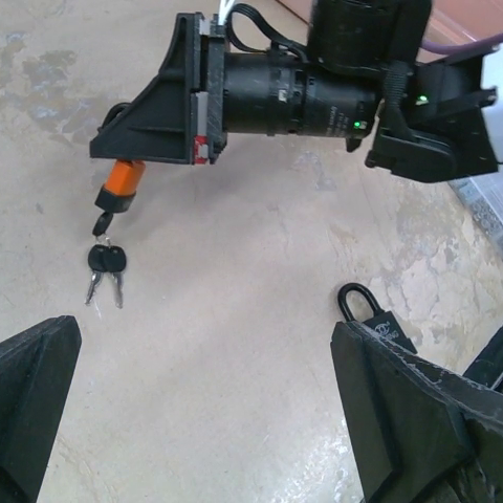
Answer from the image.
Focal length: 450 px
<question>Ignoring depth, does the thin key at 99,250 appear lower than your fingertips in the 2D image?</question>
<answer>No</answer>
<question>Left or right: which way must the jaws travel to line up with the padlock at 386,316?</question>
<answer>Right</answer>
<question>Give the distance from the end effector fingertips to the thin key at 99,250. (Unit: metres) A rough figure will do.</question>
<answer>0.27 metres</answer>
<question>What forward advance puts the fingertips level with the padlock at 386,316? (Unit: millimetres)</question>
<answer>165 millimetres</answer>
